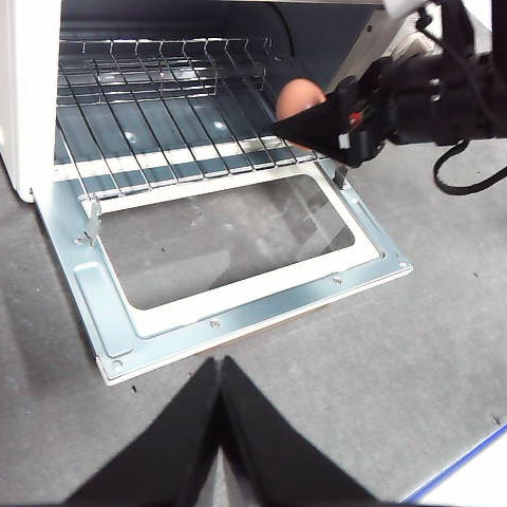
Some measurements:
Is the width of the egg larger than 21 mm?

yes

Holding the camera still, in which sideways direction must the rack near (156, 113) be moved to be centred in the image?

right

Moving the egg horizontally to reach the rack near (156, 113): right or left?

left

